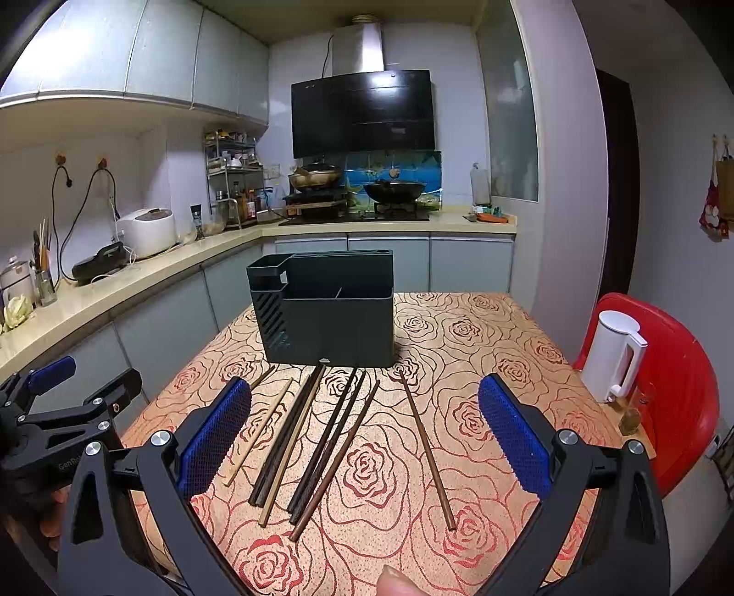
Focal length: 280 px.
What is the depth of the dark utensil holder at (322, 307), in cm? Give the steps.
Actual span ≈ 16.6 cm
Opposite edges: (319, 253), (322, 362)
Span in pixels = √((322 − 319)² + (362 − 253)²) = 109 px
Distance = focal length × actual span / span in pixels = 280 × 16.6 / 109 = 42.6 cm
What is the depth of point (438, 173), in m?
1.541
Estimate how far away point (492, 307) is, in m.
0.593
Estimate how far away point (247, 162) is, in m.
1.487
